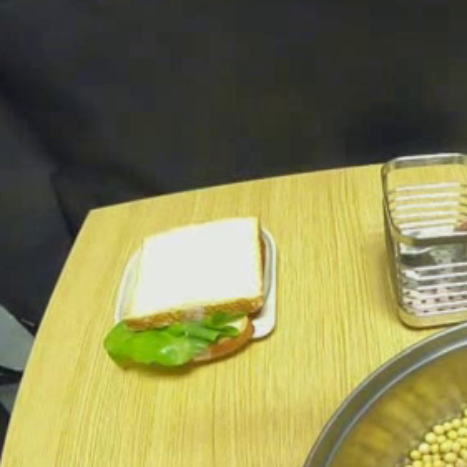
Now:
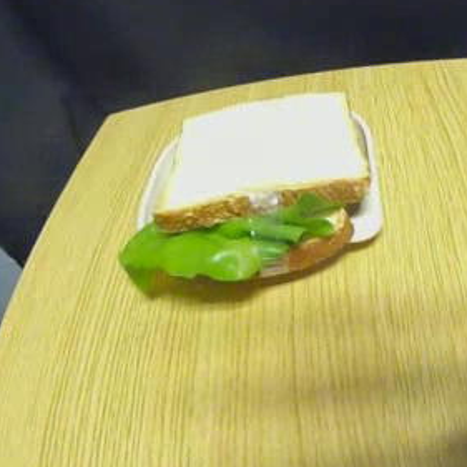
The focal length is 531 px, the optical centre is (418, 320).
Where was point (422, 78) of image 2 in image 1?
[329, 187]
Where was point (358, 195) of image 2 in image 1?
[256, 306]
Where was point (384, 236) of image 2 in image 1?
[277, 331]
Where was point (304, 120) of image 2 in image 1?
[226, 244]
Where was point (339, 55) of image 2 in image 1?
[273, 157]
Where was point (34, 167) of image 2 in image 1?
[30, 241]
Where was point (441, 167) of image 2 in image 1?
[326, 273]
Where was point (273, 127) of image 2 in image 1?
[203, 250]
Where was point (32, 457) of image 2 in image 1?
out of view
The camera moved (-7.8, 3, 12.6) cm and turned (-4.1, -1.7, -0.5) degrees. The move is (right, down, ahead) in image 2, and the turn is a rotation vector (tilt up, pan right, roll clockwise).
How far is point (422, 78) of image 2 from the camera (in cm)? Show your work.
In image 1: (329, 187)
Lens distortion: too large to triangulate
Depth by eye ≈ 39.5 cm
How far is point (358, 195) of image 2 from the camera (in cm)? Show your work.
In image 1: (256, 306)
Lens distortion: too large to triangulate
Depth by eye ≈ 24.8 cm
